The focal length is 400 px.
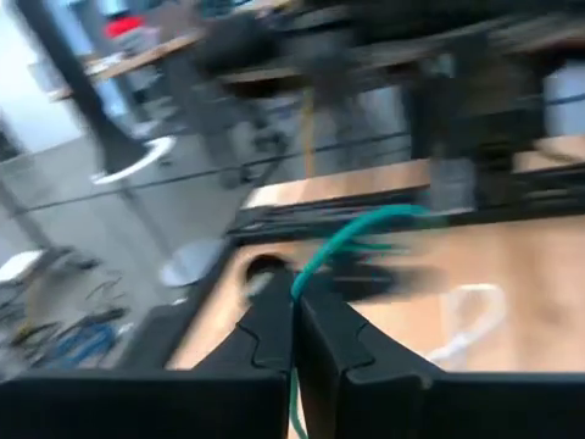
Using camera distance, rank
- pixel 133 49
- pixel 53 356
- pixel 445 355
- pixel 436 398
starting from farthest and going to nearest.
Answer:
pixel 133 49, pixel 53 356, pixel 445 355, pixel 436 398

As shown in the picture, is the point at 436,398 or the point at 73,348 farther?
the point at 73,348

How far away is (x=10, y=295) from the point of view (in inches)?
89.67

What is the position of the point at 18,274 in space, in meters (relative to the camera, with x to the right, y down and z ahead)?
(-1.696, 0.344, 2.288)

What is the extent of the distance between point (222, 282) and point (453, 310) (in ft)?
1.009

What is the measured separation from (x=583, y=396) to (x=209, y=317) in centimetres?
50.7

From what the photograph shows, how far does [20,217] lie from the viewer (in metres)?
2.458

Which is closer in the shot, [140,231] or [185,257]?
[185,257]

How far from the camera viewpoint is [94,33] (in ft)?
8.993

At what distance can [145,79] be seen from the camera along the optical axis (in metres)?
3.360

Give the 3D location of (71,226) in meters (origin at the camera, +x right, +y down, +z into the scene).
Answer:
(-1.846, 0.055, 3.133)

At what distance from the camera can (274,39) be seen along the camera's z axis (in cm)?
18.6

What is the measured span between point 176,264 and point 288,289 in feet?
7.011

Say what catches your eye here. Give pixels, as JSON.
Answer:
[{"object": "teal cord", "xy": [316, 257]}]

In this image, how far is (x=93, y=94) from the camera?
5.018ft

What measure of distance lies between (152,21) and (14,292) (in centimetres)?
190.6

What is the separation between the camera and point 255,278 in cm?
45.3

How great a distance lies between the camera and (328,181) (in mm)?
697
